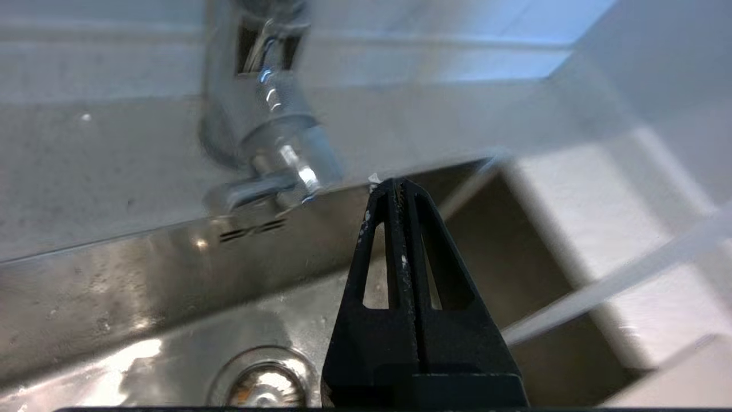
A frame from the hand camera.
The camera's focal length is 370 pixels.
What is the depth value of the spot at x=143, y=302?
About 30.3 cm.
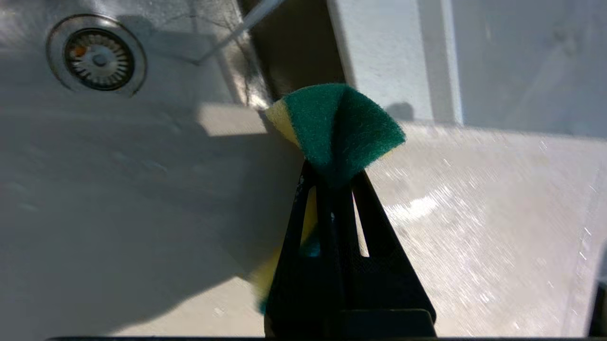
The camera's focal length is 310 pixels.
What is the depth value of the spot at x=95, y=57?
About 43.6 cm.
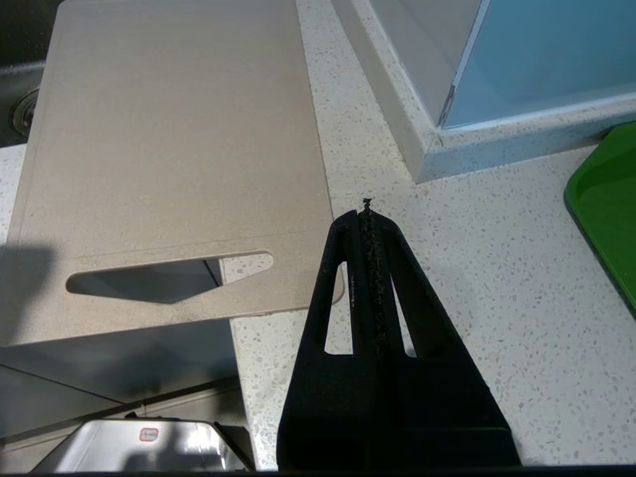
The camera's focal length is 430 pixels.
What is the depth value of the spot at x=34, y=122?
About 38.3 cm.
